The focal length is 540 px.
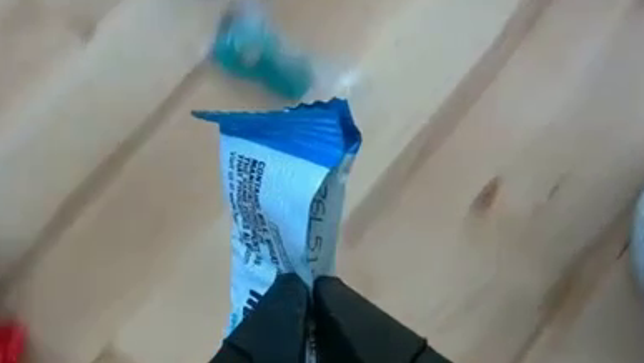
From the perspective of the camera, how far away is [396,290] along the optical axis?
0.838 ft

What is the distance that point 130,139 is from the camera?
0.698 ft

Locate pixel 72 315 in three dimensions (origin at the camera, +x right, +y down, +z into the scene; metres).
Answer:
(-0.100, 0.054, 0.204)

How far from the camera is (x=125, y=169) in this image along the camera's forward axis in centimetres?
21.2

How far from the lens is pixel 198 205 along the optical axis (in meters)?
0.22

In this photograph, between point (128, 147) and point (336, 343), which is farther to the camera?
point (128, 147)

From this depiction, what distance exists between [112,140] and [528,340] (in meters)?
0.22

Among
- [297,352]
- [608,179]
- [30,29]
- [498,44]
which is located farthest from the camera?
[608,179]

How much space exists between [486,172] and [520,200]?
2.4cm

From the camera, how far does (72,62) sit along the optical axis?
205 millimetres

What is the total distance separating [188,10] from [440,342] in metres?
0.19

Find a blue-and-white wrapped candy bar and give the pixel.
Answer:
(282, 200)

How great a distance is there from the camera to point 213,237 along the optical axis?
22.5 cm

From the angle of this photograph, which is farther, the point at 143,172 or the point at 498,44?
the point at 498,44

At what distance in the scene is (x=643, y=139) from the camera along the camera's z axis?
1.008ft

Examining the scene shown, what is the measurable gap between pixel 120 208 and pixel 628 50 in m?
0.27

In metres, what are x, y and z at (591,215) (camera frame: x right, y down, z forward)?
(0.138, 0.018, 0.295)

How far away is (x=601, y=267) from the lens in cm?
29.8
